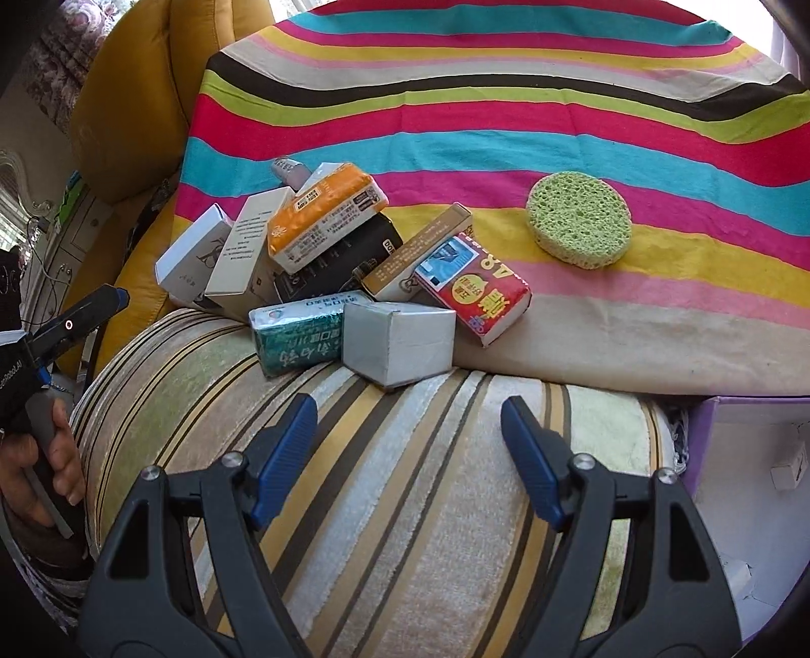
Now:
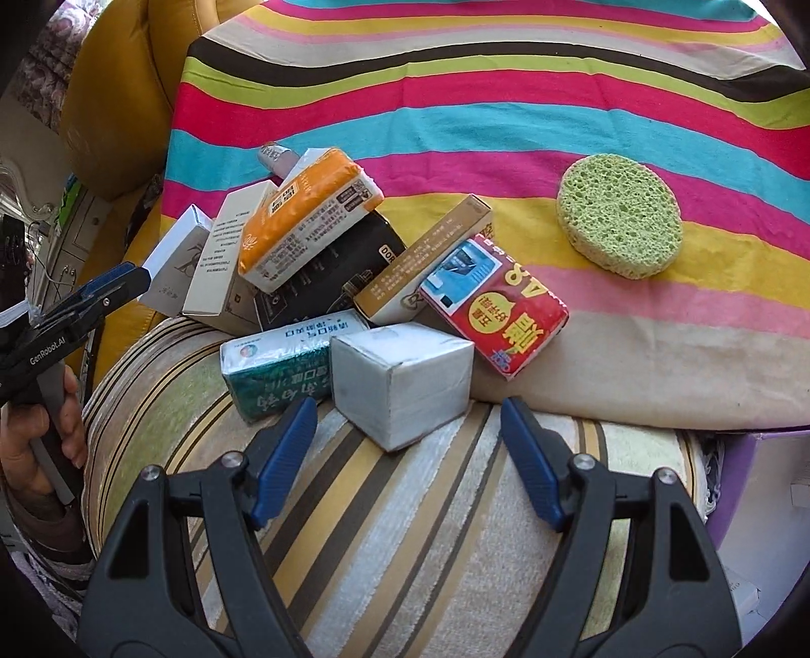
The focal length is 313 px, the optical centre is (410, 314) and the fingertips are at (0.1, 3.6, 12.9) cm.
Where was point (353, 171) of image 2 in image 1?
[366, 180]
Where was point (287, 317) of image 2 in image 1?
[306, 294]
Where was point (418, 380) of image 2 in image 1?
[413, 330]
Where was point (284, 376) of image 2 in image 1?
[305, 335]
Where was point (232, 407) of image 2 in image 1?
[252, 367]
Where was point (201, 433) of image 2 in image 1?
[219, 392]
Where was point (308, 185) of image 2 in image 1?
[329, 189]
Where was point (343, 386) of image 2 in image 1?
[352, 341]
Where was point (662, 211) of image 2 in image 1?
[613, 215]
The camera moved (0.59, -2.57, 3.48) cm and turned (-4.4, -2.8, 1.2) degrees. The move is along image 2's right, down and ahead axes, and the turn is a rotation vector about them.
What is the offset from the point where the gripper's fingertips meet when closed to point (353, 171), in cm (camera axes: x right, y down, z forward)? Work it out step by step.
Same point in image 1: (366, 180)
Lens distortion: small
Without the rotation = (366, 180) rotated by (4.4, 2.8, -1.2) degrees = (377, 152)
Disparity in x = 377 - 353 = 24 px
Pixels from centre = 377 - 410 = -33 px
Depth = (focal length × move right - pixels from centre × move ahead) / disparity = (313 × 0.59 - (-33) × 3.48) / 24 = (184.67 - (-114.84)) / 24 = 299.51 / 24 = 12.5 cm
Right of the camera ≈ -2.5 cm
Down from the camera ≈ -6.3 cm
From the fingertips = (right, down, depth) - fingertips = (-2.5, -6.3, 12.5) - (0.1, 3.6, 12.9) = (-2.6, -9.9, -0.4) cm
Is that point where the fingertips would close? no
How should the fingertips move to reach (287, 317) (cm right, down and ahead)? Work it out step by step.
Same point in image 1: (306, 294)
Lens distortion: small
Without the rotation = (306, 294) rotated by (4.4, 2.8, -1.2) degrees = (321, 272)
Disparity in y = 272 - 317 = -45 px
Pixels from centre = 272 - 314 = -42 px
Depth = (focal length × move down - pixels from centre × move ahead) / disparity = (313 × (-2.57) - (-42) × 3.48) / (-45) = (-804.41 - (-146.16)) / (-45) = -658.25 / (-45) = 14.6 cm
Right of the camera ≈ -6.0 cm
Down from the camera ≈ 0.1 cm
From the fingertips = (right, down, depth) - fingertips = (-6.0, 0.1, 14.6) - (0.1, 3.6, 12.9) = (-6.1, -3.5, 1.7) cm
Is that point where the fingertips would close? no
